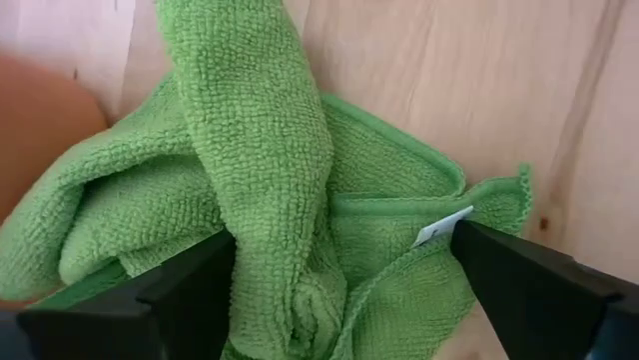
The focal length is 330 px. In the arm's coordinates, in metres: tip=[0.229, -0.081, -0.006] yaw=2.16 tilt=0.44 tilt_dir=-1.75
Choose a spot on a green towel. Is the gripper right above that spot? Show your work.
Green towel: pixel (247, 155)
Where the gripper would land: (353, 238)
Gap right in the image ≈ -0.024 m
Gap up in the image ≈ 0.028 m
Image right, in the arm's axes = (cos(yaw), sin(yaw)) = (cos(2.16), sin(2.16)) = (-0.556, 0.831)
Image up, in the arm's axes = (-sin(yaw), cos(yaw)) = (-0.831, -0.556)
Move = gap right × image right + gap up × image up = -0.024 × (-0.556, 0.831) + 0.028 × (-0.831, -0.556) = (-0.010, -0.036) m
New position = tip + move = (0.229, -0.081) + (-0.010, -0.036) = (0.219, -0.117) m
Distance to move = √((-0.010)² + (-0.036)²) = 0.037 m
Lined up (within 0.02 m)? 0.037 ≥ 0.02, so no
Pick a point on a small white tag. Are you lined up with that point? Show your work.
Small white tag: pixel (442, 226)
Where the gripper would land: (353, 238)
Gap right in the image ≈ 0.029 m
Gap up in the image ≈ 0.006 m
Image right, in the arm's axes = (cos(yaw), sin(yaw)) = (cos(2.16), sin(2.16)) = (-0.556, 0.831)
Image up, in the arm's axes = (-sin(yaw), cos(yaw)) = (-0.831, -0.556)
Move = gap right × image right + gap up × image up = 0.029 × (-0.556, 0.831) + 0.006 × (-0.831, -0.556) = (-0.021, 0.021) m
New position = tip + move = (0.229, -0.081) + (-0.021, 0.021) = (0.208, -0.060) m
Distance to move = √((-0.021)² + 0.021²) = 0.030 m
Lined up (within 0.02 m)? 0.030 ≥ 0.02, so no
